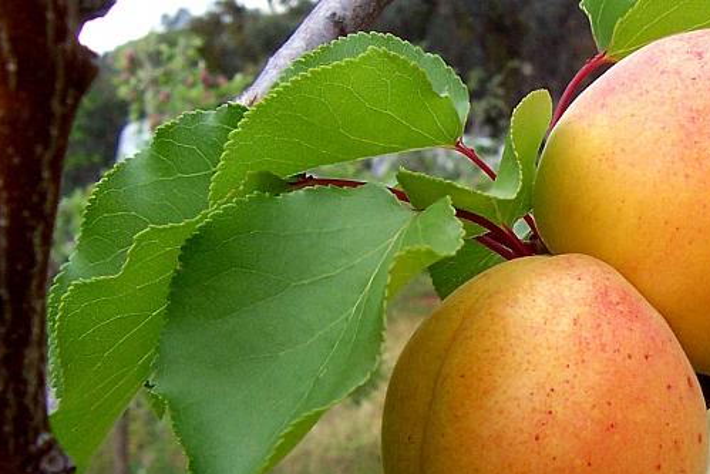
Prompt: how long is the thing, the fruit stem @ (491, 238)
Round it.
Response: 0.04m

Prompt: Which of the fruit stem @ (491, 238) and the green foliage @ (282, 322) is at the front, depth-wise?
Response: the green foliage

